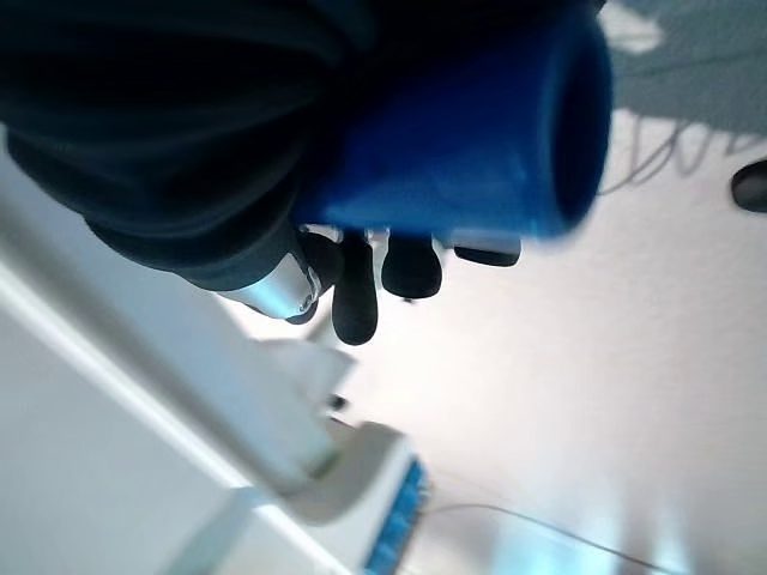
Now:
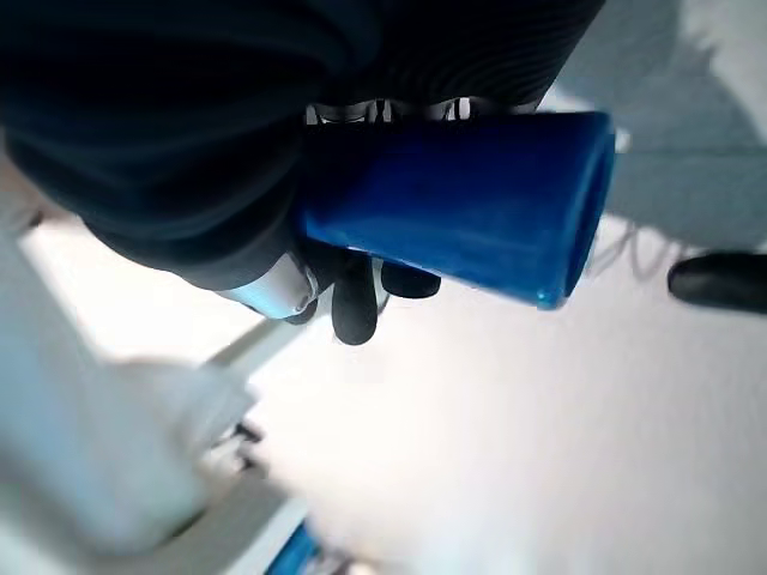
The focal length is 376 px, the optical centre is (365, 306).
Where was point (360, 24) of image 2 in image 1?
on the gripper
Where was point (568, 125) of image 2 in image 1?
on the gripper
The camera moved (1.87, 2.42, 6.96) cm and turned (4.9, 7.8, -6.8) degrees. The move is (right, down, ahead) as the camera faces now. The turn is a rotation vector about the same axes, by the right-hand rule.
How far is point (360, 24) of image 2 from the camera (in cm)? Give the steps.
Match in image 1: it moves with the camera, so can't triangulate
Depth: about 5.5 cm
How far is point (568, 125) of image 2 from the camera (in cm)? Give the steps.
Match in image 1: it moves with the camera, so can't triangulate
Depth: about 7.3 cm
